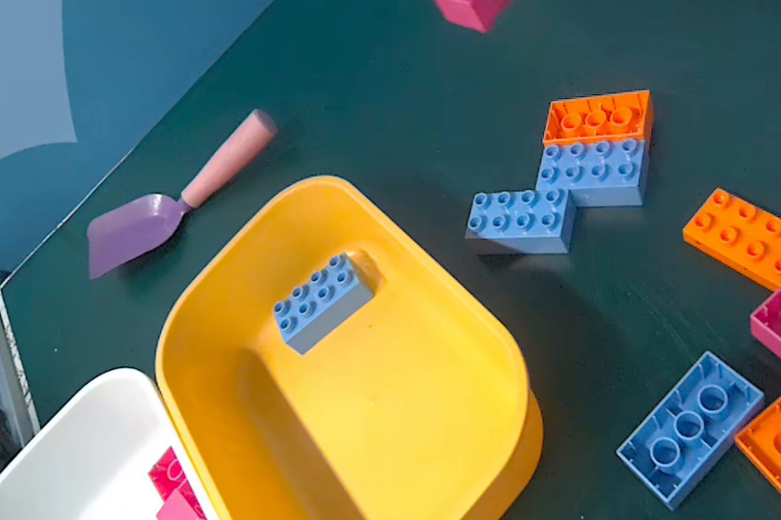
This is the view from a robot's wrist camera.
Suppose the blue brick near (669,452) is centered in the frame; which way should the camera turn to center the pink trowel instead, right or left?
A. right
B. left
B.

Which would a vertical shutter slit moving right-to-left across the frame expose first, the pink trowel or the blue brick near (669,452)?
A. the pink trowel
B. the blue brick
B.

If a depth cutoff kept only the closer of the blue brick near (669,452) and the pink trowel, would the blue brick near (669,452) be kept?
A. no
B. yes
B.

